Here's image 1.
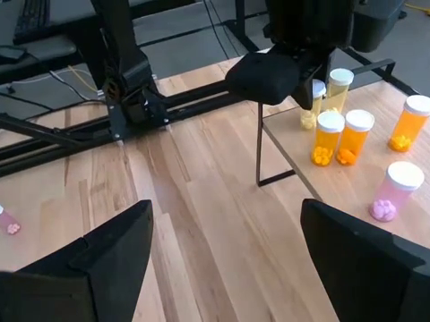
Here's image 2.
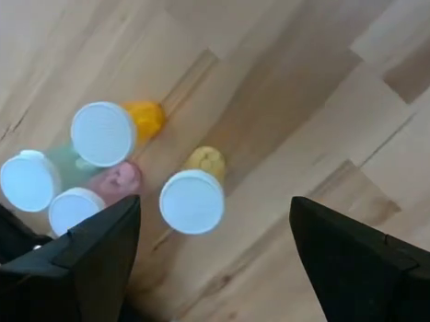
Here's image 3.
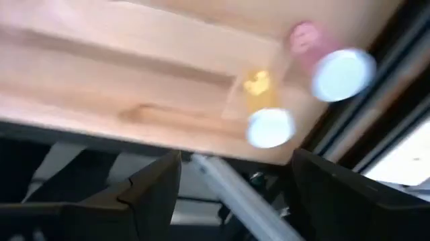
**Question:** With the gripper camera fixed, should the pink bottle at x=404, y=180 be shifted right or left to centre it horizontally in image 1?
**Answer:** Left.

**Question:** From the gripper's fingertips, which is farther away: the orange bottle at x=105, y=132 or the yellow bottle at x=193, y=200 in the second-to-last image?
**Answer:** The orange bottle.

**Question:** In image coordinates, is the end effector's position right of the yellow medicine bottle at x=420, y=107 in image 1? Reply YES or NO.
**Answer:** NO.

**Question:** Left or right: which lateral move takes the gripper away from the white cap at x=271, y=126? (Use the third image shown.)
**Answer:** Left.

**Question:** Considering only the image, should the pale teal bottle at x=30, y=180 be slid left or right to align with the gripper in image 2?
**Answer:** Right.

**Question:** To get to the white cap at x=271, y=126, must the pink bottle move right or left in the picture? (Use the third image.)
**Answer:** Left.

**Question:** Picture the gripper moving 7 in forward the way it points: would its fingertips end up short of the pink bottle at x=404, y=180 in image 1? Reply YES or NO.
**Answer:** NO.

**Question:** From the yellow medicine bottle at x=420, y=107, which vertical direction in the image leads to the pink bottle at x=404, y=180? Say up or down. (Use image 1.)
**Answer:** Down.

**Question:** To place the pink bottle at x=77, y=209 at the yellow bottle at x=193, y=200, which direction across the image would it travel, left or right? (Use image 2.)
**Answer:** Right.

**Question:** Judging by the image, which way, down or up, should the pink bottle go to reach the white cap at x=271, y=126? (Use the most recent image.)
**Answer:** Down.

